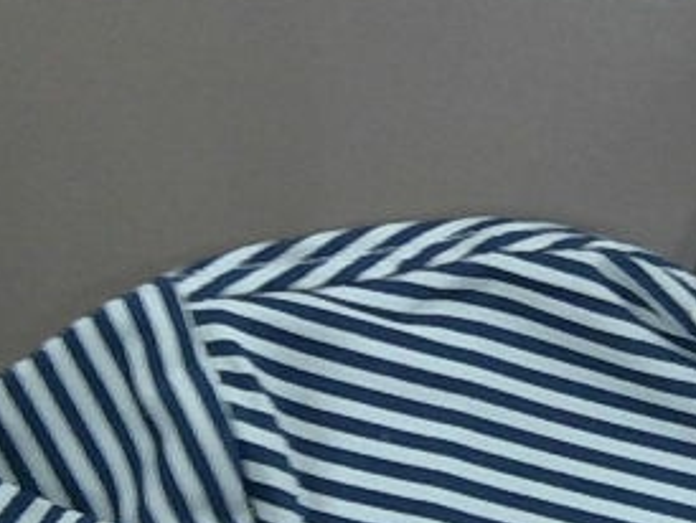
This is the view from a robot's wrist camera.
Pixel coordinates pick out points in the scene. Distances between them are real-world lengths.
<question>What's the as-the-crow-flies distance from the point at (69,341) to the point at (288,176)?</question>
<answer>0.054 m.</answer>
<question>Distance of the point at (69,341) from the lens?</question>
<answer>0.210 m.</answer>
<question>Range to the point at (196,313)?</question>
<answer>0.213 m.</answer>
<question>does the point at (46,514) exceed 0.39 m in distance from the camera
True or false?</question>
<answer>False.</answer>
